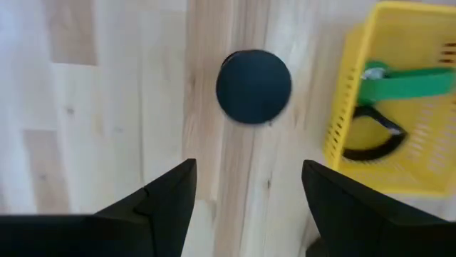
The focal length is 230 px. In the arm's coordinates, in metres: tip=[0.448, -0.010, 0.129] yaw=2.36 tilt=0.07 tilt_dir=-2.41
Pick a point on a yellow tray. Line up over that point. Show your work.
Yellow tray: at (404, 38)
Where the gripper would land: (238, 109)
Gap right in the image ≈ 0.154 m
Gap up in the image ≈ 0.070 m
Image right, in the arm's axes = (cos(yaw), sin(yaw)) = (cos(2.36), sin(2.36)) = (-0.710, 0.704)
Image up, in the arm's axes = (-sin(yaw), cos(yaw)) = (-0.704, -0.710)
Move = gap right × image right + gap up × image up = 0.154 × (-0.710, 0.704) + 0.070 × (-0.704, -0.710) = (-0.159, 0.059) m
New position = tip + move = (0.448, -0.010) + (-0.159, 0.059) = (0.289, 0.049) m
Length of the move = √((-0.159)² + 0.059²) = 0.170 m
Lined up to begin with (within 0.02 m)? 0.170 ≥ 0.02, so no
